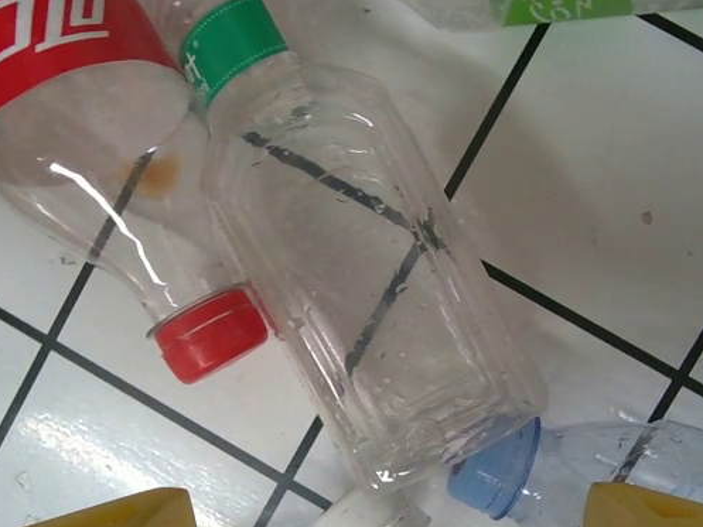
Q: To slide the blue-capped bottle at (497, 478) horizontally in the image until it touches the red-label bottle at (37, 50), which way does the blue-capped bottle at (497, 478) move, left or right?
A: Left.
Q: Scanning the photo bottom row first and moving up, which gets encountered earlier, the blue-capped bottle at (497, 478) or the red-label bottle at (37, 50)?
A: The blue-capped bottle.
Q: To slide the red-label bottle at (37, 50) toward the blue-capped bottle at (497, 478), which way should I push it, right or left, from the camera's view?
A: Right.
